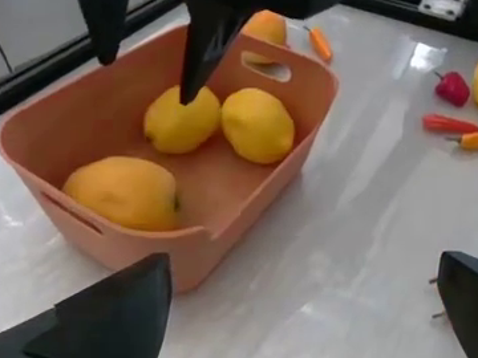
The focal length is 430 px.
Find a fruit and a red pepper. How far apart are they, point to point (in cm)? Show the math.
Fruit: at (256, 121), depth ≈ 32.3 cm
Red pepper: at (437, 123), depth ≈ 40.2 cm
Difference in the image plane ≈ 16.8 cm
Depth difference = 40.2 − 32.3 = 7.9 cm
Straight-line distance = √(difference in the image plane² + depth difference²) = √(16.8² + 7.9²) = 18.6 cm
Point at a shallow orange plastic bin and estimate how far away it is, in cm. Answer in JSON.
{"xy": [80, 126], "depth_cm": 29.7}
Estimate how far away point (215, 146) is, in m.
0.36
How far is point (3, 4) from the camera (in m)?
2.36
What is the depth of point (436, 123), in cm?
40.2
